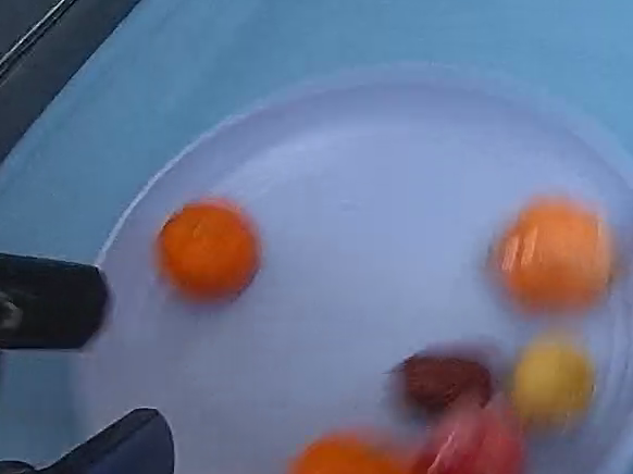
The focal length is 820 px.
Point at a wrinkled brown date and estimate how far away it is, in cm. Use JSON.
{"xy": [429, 379], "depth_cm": 24.4}
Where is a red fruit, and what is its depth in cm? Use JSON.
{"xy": [471, 458], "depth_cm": 22.1}
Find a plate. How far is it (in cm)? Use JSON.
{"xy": [381, 184], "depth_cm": 30.8}
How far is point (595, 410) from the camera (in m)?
0.234
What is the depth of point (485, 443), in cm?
22.1
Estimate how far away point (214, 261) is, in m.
0.276
